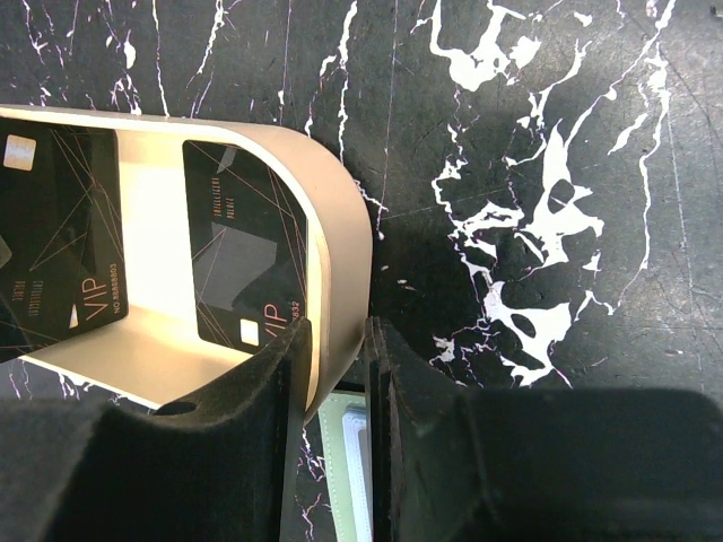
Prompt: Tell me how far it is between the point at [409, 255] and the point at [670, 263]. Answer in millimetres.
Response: about 76 mm

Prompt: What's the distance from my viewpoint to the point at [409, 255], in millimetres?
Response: about 153 mm

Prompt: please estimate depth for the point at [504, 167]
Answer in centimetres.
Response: about 13.3 cm

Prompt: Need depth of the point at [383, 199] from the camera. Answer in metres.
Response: about 0.150 m

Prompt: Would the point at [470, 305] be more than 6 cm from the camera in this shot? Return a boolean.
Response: true

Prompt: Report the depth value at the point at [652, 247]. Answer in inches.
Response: about 4.9 in

